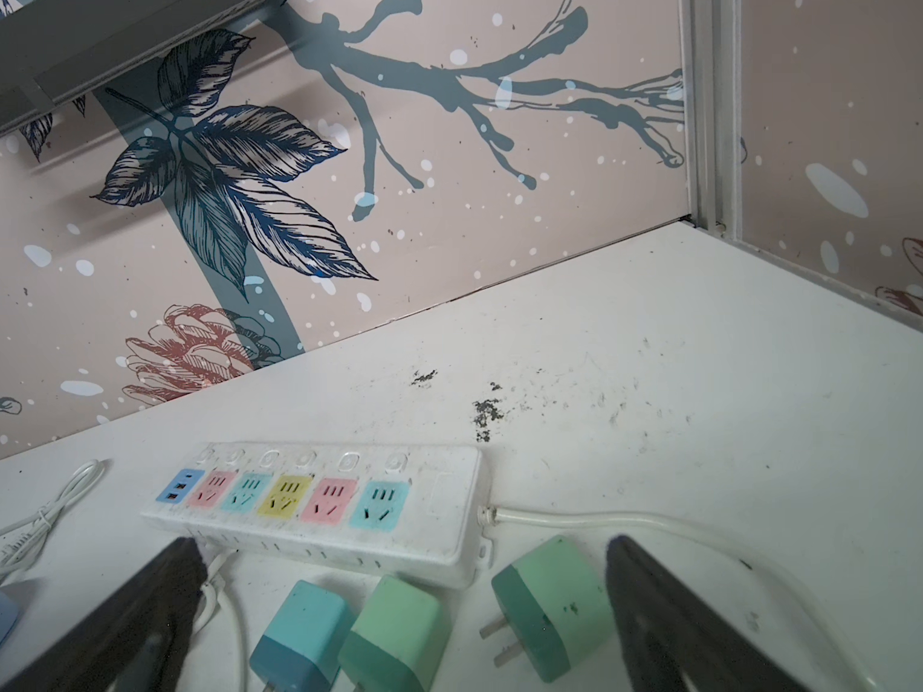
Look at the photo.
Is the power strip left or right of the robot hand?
Left, no doubt.

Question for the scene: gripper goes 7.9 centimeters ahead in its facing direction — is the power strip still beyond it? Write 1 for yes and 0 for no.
1

